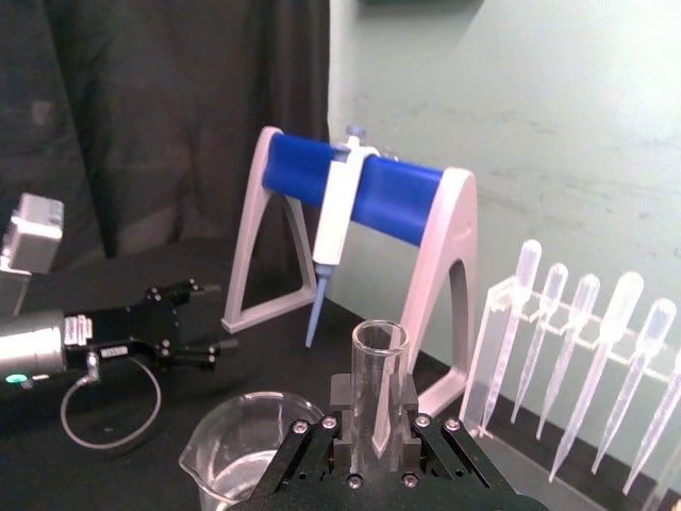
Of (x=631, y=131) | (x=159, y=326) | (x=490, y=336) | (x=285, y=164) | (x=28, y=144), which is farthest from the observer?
(x=28, y=144)

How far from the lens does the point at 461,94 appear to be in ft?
2.427

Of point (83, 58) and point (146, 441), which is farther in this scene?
point (83, 58)

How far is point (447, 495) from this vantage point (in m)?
0.098

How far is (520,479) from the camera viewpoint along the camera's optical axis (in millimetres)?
391

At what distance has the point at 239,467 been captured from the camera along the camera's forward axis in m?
0.322

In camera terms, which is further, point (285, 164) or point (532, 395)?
point (532, 395)

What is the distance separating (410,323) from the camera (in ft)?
1.240

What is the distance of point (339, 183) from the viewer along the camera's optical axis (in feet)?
1.328

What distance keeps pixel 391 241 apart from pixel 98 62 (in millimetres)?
639

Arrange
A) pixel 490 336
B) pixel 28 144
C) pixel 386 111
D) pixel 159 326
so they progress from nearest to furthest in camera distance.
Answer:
pixel 490 336
pixel 159 326
pixel 28 144
pixel 386 111

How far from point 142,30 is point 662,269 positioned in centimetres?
89.3

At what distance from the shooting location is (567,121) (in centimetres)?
63.5

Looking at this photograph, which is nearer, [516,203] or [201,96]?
[516,203]

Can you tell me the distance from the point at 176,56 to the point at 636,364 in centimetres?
79.0

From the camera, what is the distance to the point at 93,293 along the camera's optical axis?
2.170ft

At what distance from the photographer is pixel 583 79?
23.89 inches

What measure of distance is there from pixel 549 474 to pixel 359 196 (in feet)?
1.077

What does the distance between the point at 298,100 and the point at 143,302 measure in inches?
22.28

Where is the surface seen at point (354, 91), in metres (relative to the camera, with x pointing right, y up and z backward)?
(0.032, 0.354, -0.894)

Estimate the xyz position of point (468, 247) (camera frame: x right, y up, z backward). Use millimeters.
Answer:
(120, 8, -390)

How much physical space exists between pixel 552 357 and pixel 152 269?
0.734m

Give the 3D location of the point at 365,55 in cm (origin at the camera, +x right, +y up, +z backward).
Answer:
(5.2, 40.9, -85.1)
